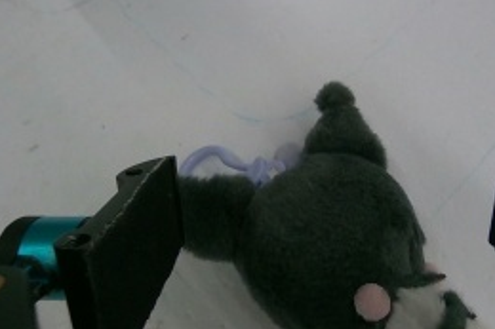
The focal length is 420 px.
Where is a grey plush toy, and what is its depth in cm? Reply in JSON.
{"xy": [316, 234], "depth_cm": 12.7}
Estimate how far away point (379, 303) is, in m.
0.120
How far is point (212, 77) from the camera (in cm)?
20.1
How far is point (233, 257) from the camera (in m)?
0.136
